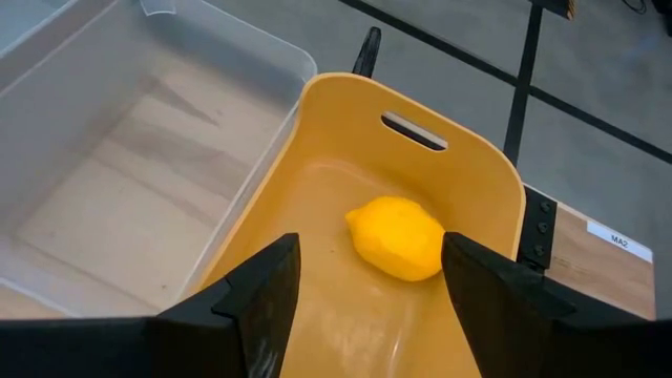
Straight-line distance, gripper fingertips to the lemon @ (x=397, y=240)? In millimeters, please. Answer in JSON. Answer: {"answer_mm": 102}
